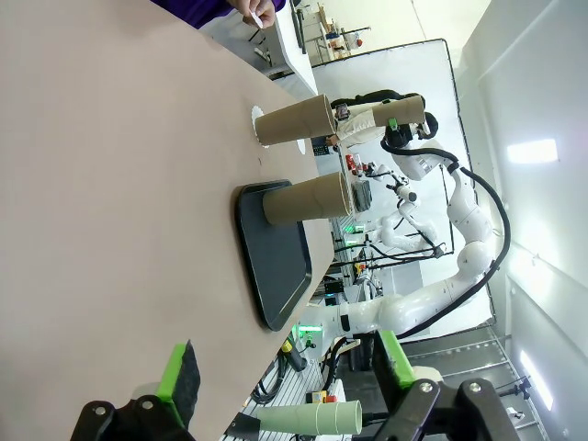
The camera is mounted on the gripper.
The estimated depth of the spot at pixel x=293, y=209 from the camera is 61.7 cm.
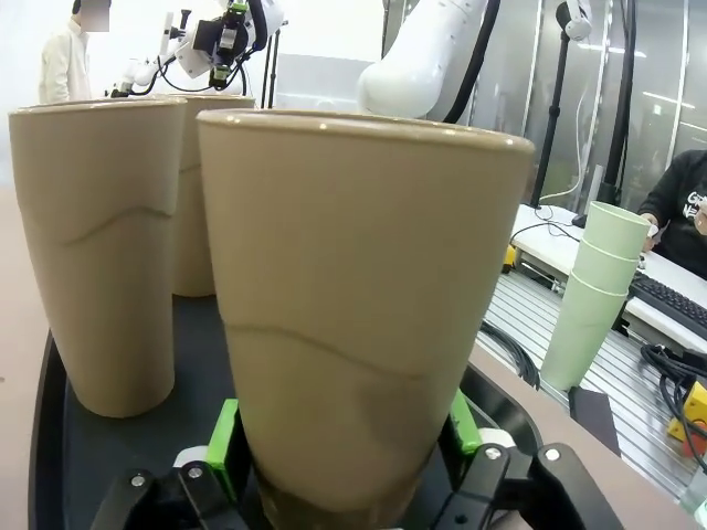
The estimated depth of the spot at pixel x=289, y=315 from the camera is 7.2 cm.
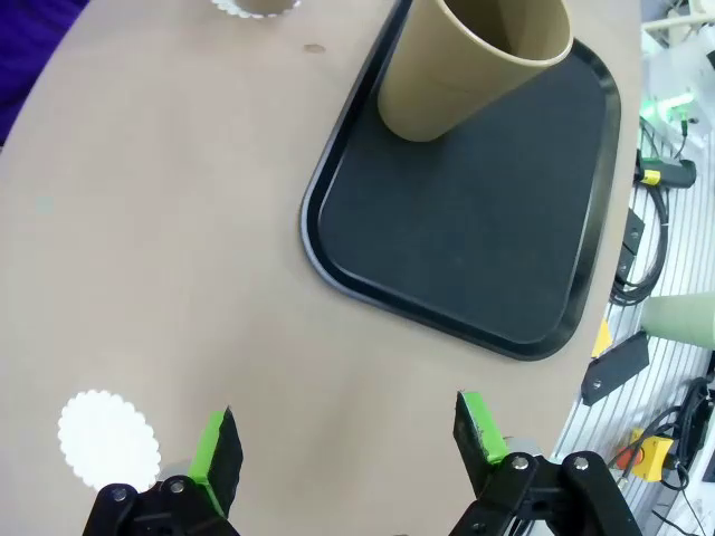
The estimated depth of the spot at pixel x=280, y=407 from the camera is 28.6 cm.
